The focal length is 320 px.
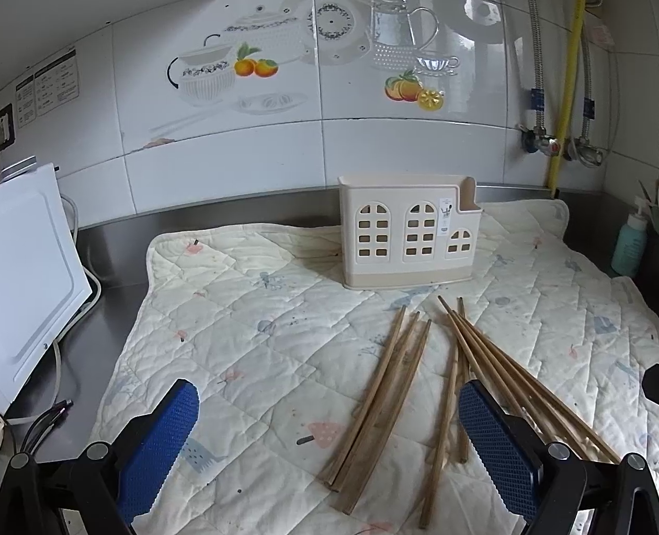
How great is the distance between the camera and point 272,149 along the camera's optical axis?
46.9 cm

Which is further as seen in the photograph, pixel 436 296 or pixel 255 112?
pixel 255 112

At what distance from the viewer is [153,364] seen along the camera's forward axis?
0.31m

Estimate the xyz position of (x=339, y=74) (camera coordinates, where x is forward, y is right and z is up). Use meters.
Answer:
(0.426, 0.015, 0.293)

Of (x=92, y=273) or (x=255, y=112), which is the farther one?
(x=92, y=273)

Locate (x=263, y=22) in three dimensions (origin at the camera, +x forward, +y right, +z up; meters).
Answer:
(0.373, -0.096, 0.370)

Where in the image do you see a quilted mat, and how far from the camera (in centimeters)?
(263, 330), 36.1 centimeters

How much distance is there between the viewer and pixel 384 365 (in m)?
0.30

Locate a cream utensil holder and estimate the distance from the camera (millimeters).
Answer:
[407,231], 398 millimeters

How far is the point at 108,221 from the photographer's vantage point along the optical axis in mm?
473

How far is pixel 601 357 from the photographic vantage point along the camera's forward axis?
0.27m

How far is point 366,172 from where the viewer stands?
50.2 cm

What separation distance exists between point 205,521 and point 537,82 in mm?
722

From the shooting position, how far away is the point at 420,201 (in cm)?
38.0

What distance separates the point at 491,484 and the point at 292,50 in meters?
0.56

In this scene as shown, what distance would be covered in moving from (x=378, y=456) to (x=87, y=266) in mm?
585

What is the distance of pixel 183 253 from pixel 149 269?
71mm

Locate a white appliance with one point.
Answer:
(1, 289)

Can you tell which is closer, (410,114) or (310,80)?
(310,80)

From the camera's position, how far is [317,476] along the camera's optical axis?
199 mm
